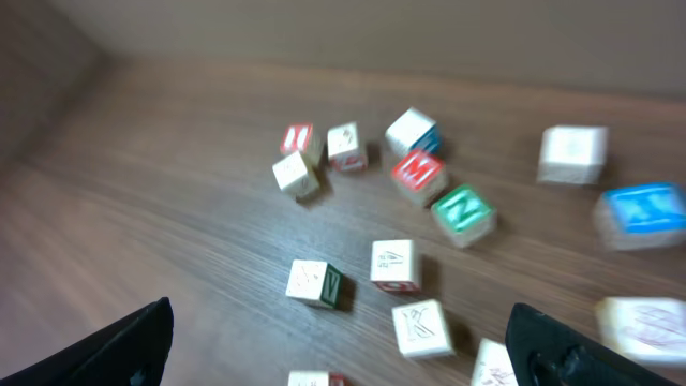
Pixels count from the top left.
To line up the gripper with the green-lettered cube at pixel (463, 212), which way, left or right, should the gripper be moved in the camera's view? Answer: right
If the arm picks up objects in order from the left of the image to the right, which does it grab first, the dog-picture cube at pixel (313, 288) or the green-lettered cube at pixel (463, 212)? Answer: the dog-picture cube
